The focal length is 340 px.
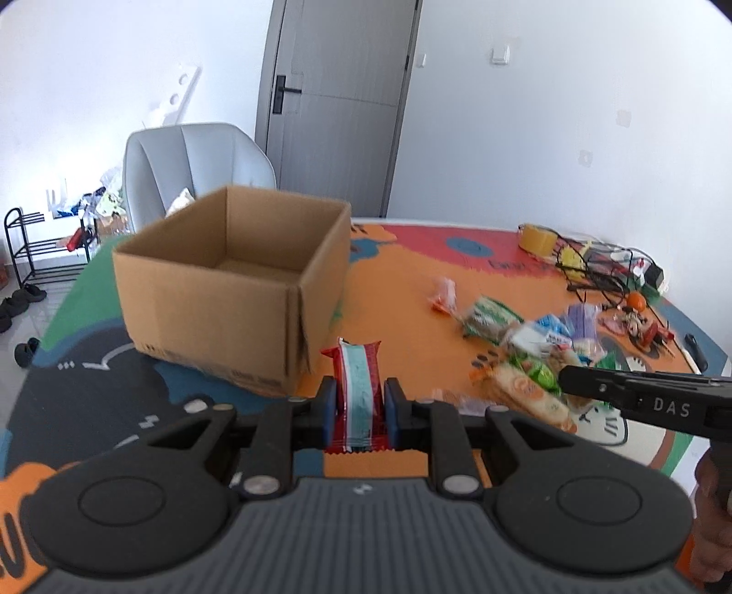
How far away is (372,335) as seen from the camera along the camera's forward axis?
0.330m

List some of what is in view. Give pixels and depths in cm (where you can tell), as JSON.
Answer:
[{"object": "shoe rack", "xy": [37, 247]}, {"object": "open cardboard box", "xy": [238, 293], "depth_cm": 19.5}, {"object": "grey chair", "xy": [197, 169], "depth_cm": 80.9}, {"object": "yellow tape roll", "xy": [538, 238], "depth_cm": 62.0}]

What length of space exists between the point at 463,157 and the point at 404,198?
0.597 metres

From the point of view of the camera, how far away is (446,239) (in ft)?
2.004

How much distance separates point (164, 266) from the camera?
194mm

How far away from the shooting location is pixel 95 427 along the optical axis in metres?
0.181

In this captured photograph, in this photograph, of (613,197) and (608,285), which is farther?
(613,197)

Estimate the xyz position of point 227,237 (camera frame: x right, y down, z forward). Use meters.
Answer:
(-0.164, -0.082, 0.392)

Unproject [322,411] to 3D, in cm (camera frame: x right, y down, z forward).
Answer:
(-1.2, 3.4, 10.6)

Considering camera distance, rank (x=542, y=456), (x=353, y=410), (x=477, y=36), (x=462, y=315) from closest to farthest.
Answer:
(x=542, y=456) < (x=353, y=410) < (x=462, y=315) < (x=477, y=36)

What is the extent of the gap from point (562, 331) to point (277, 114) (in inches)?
71.37

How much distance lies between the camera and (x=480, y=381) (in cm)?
28.1

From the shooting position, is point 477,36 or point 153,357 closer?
point 153,357

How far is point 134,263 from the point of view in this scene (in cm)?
19.7

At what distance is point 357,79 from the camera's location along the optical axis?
165.5 cm

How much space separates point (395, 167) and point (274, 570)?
2187 millimetres

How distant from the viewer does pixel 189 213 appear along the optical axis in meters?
0.297

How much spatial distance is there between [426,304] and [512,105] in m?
1.142
